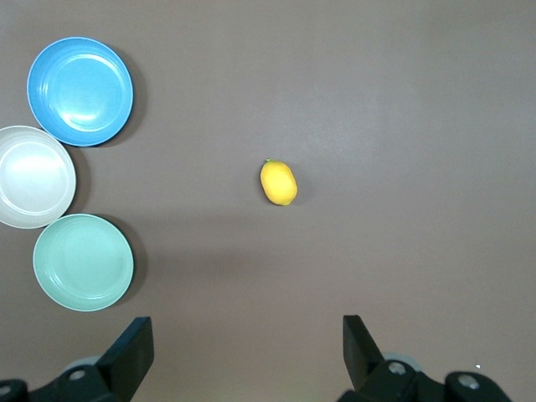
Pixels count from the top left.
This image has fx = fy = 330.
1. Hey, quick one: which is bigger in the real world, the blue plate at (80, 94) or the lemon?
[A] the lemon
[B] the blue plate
B
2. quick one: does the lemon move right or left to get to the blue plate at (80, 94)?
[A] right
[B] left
B
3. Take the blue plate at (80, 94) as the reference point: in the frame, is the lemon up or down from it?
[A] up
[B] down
B
